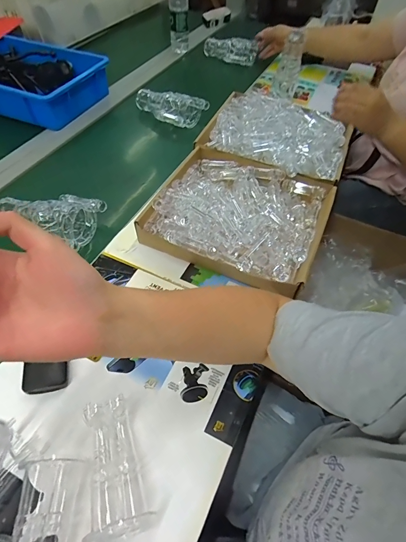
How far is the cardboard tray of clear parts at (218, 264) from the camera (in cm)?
60.1
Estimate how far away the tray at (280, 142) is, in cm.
73.9
